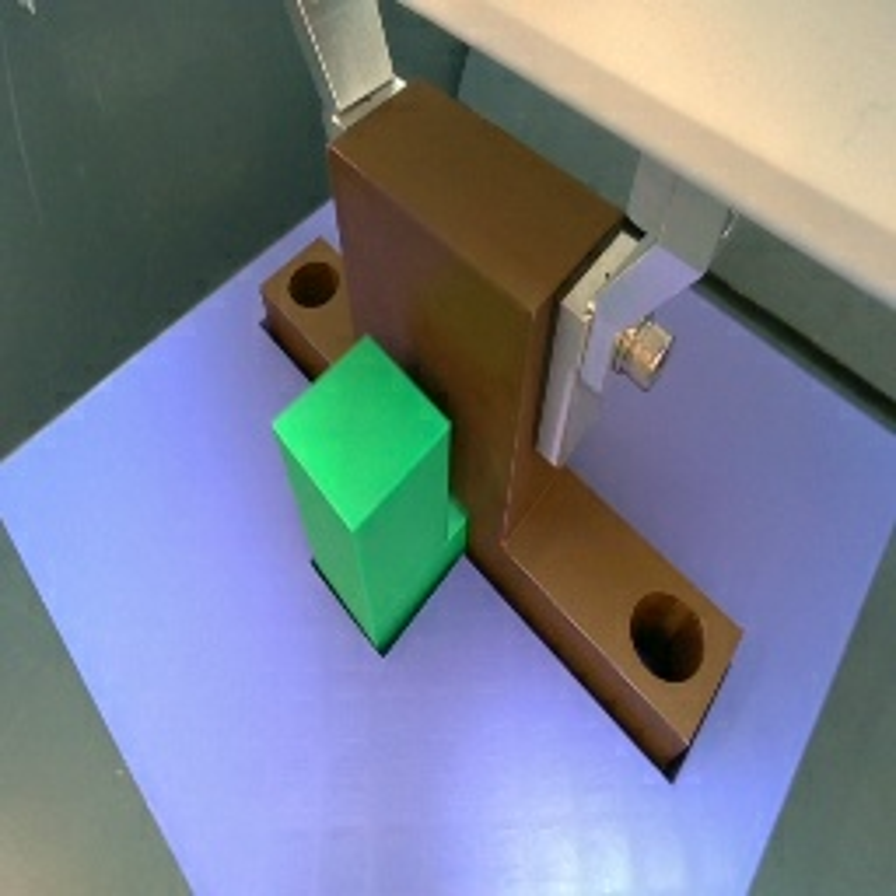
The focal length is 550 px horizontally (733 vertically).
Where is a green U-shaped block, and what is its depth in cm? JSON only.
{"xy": [365, 453], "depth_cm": 12.3}
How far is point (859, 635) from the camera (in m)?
0.22
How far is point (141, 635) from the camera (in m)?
0.16
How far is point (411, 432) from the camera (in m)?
0.12
